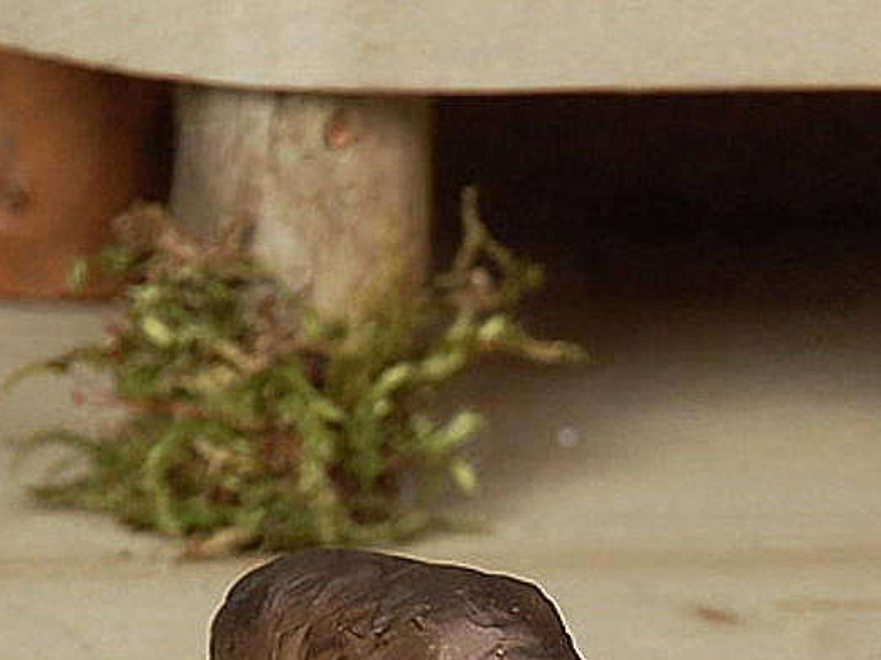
### Estimate the distance from the camera to the surface at (836, 34).
[A] 55.3 cm
[B] 97.8 cm
[A]

### Range to the small plant sprig @ (279, 392)?
[A] 92.3 cm
[B] 58.0 cm
[B]

### When you look at this picture and think about how far things are from the camera, which would you say is nearer, the surface at (355, 151) or the surface at (566, 287)?
[A] the surface at (566, 287)
[B] the surface at (355, 151)
[B]

